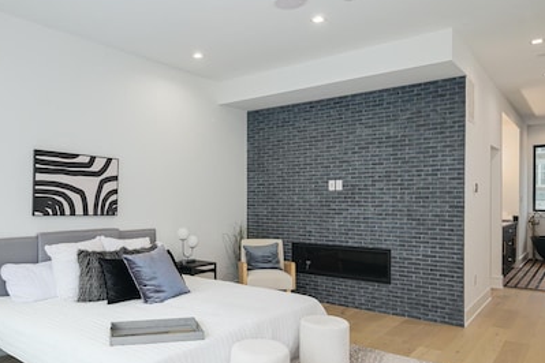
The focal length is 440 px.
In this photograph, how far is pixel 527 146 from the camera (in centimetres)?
1027

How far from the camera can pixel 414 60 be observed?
455cm

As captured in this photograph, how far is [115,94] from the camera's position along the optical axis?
447cm

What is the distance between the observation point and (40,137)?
12.3ft

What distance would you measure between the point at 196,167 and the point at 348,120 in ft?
6.45

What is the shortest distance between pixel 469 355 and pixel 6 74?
181 inches

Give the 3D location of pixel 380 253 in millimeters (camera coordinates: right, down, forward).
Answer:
(1242, 855, 5399)

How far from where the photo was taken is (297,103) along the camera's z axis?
6.03 meters

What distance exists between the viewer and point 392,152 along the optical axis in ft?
17.6

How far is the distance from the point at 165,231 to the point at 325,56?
2.64 m

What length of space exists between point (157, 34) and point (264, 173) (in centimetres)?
267

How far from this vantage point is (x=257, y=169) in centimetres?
636

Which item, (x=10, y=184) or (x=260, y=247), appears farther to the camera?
(x=260, y=247)

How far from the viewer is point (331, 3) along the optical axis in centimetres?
372

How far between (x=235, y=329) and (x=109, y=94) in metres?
2.87

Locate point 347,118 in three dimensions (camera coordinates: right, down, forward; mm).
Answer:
(889, -768, 5660)

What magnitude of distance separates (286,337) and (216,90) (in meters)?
3.71

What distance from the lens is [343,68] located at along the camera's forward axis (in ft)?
16.3

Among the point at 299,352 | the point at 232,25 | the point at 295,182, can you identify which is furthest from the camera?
the point at 295,182

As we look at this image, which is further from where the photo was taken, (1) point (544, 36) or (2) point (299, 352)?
(1) point (544, 36)

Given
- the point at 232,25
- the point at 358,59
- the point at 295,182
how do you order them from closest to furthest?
the point at 232,25, the point at 358,59, the point at 295,182

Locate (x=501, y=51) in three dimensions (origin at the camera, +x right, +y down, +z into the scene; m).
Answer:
(2.37, -1.36, 5.12)

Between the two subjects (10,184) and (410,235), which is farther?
(410,235)
